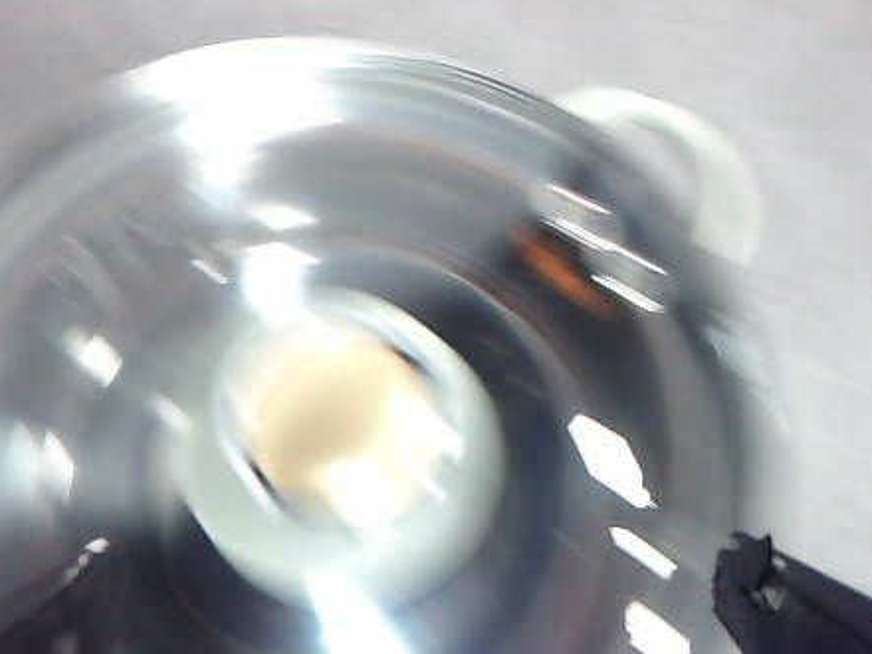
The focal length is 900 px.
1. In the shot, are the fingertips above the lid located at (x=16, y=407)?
no
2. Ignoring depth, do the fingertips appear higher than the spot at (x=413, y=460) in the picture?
no
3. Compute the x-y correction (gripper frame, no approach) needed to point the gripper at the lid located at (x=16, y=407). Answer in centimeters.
left by 11.8, then down by 2.5
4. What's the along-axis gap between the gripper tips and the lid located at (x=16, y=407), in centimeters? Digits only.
12.7
